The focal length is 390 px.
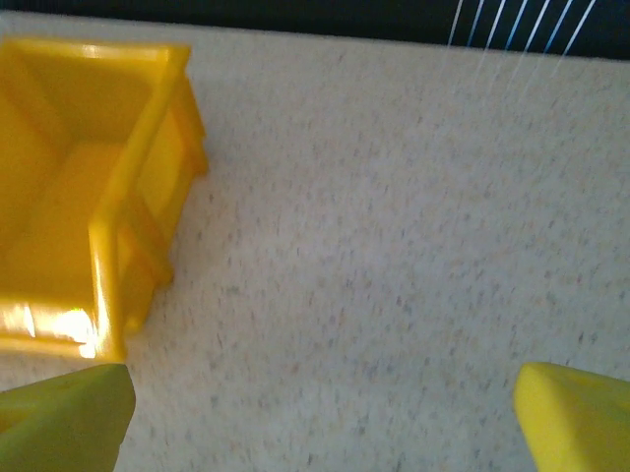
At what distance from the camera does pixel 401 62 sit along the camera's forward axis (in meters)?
0.348

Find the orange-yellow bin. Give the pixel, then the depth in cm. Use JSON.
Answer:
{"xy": [88, 187], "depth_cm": 26.6}

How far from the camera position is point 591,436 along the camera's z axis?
0.069 metres

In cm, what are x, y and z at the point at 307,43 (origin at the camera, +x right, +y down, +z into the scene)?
(-0.8, -18.9, 36.8)

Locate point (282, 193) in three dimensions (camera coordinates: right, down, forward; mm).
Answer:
(-24, -32, 265)

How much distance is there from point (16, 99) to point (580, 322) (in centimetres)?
36.3

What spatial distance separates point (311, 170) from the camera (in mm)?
276

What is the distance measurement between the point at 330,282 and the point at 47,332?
143 mm

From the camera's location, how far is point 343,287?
225 mm

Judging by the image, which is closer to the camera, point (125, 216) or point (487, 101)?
point (125, 216)

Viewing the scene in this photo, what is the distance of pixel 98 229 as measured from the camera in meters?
0.159

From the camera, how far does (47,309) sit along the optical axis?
174 mm

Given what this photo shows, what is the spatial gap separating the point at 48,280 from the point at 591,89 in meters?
0.432

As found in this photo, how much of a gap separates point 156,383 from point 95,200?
0.449ft

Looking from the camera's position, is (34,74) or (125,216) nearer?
(125,216)

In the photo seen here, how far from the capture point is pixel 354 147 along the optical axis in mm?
288

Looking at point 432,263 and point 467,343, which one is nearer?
point 467,343

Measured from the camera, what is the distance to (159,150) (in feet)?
0.667
